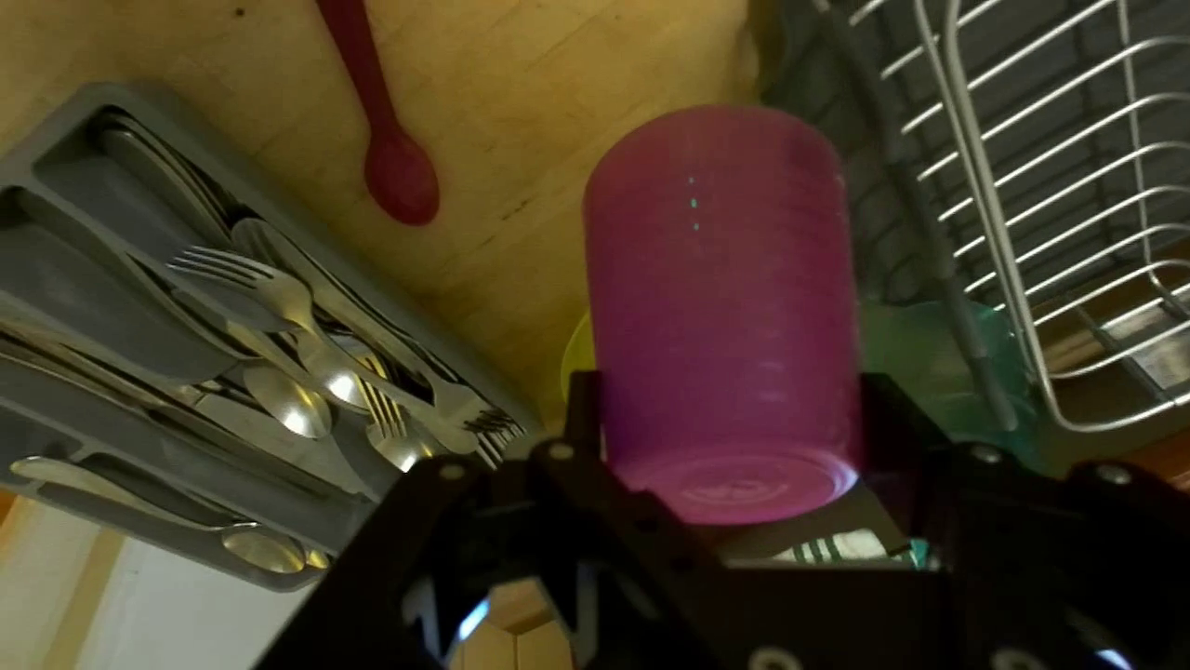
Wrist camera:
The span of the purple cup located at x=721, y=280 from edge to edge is 0.061 m.
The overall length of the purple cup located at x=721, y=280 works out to 0.096 m.
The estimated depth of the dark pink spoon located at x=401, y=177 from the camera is 0.328 m.
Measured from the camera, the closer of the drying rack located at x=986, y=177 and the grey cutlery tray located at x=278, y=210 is the drying rack.
